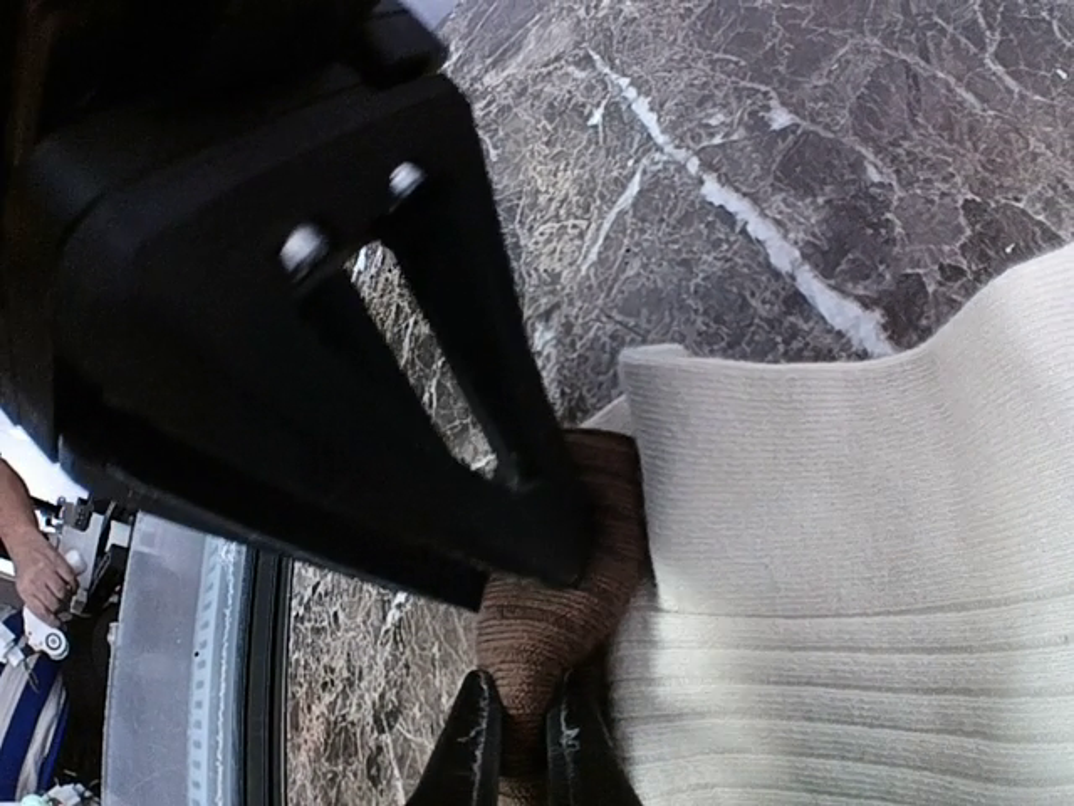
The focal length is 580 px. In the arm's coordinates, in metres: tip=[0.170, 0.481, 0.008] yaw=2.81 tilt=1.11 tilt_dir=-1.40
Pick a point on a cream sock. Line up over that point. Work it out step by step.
Cream sock: pixel (851, 630)
Spot straight below the gripper: (571, 692)
Gap right in the image ~ 0.055 m
Gap up in the image ~ 0.006 m
Image right, in the arm's axes = (cos(yaw), sin(yaw)) = (cos(2.81), sin(2.81)) = (-0.946, 0.326)
Image up, in the arm's axes = (-sin(yaw), cos(yaw)) = (-0.326, -0.946)
Move = gap right * image right + gap up * image up = 0.055 * (-0.946, 0.326) + 0.006 * (-0.326, -0.946) = (-0.054, 0.012) m
New position = tip + move = (0.170, 0.481) + (-0.054, 0.012) = (0.116, 0.493) m
Distance to move = sqrt((-0.054)**2 + 0.012**2) = 0.055 m
Lined up to begin with (within 0.02 m)? 0.055 >= 0.02, so no
